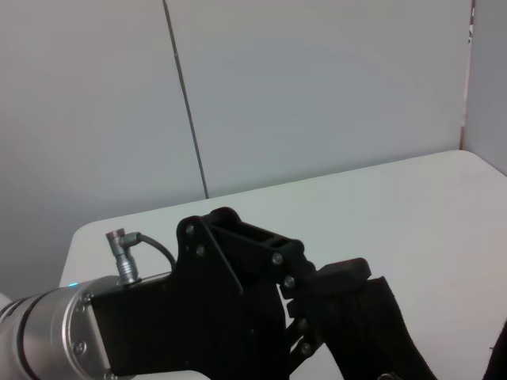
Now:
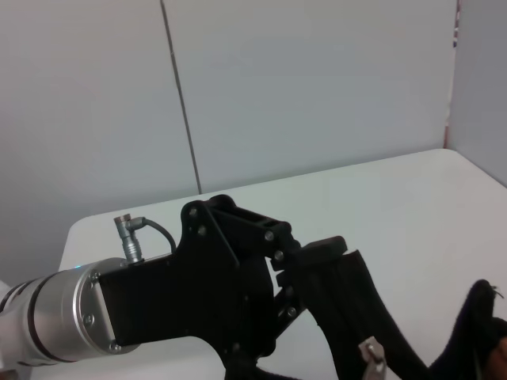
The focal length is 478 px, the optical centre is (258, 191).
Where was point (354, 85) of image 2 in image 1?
[365, 84]
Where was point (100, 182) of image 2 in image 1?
[103, 187]
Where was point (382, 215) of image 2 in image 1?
[396, 221]
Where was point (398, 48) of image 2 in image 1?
[411, 46]
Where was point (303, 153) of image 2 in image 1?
[312, 156]
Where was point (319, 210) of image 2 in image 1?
[330, 215]
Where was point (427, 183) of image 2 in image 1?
[443, 186]
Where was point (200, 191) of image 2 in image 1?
[206, 196]
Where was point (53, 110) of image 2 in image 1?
[54, 113]
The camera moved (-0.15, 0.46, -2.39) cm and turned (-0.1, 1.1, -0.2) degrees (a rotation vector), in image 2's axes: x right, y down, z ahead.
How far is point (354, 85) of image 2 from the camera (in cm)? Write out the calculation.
In image 1: (365, 84)
Lens distortion: small
With the camera's turn undone = (365, 84) rotated by (0.1, -1.1, 0.2) degrees = (356, 84)
Shift in x = 356 - 354 = 2 px, too small to triangulate
Estimated depth ≈ 67.7 cm
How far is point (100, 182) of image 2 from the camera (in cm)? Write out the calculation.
In image 1: (103, 187)
Lens distortion: small
With the camera's turn undone = (103, 187) rotated by (0.1, -1.1, 0.2) degrees = (93, 186)
Shift in x = 93 - 100 = -7 px, too small to triangulate
Estimated depth ≈ 68.1 cm
